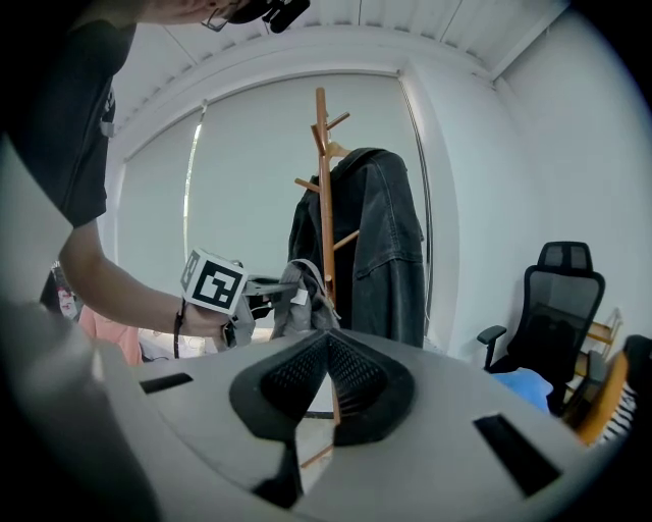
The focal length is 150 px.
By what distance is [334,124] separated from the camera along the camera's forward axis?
1.371ft

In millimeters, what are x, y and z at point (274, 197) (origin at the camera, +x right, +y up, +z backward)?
(-361, 405, -967)

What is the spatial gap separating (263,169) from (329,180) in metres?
0.81

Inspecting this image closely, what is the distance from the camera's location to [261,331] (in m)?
1.05

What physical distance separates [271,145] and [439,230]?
1.31m

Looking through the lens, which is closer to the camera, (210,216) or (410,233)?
(410,233)

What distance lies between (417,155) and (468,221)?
603 millimetres

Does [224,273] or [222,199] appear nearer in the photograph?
[224,273]

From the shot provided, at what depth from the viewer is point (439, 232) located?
2.848 feet

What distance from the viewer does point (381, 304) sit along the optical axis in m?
0.24

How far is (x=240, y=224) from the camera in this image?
0.99 metres

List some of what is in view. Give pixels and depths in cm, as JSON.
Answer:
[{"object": "dark denim jacket", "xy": [382, 236], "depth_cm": 24.6}, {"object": "wooden coat stand", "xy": [324, 185], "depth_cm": 41.9}, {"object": "small grey bag", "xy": [296, 305], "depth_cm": 27.5}]

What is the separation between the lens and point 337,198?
16.85 inches

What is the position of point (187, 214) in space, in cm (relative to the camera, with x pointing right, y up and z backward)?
(-117.5, 35.8, -100.1)

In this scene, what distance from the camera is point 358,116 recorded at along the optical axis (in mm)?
907

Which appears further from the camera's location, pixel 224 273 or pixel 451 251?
pixel 451 251

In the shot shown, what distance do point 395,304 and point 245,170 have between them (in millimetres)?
1249

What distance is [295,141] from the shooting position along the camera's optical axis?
3.077 ft
